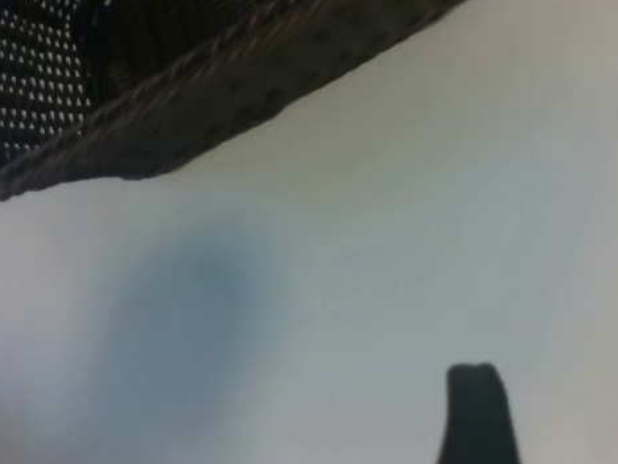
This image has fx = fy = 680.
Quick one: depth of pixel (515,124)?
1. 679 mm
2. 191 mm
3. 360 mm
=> 3.
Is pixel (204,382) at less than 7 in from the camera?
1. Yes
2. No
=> 2.
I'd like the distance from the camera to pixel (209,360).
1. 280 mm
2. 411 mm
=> 2.
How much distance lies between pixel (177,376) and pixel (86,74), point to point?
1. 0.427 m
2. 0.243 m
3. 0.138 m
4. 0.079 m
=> 2.
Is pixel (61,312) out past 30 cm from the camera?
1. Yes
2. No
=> 1.
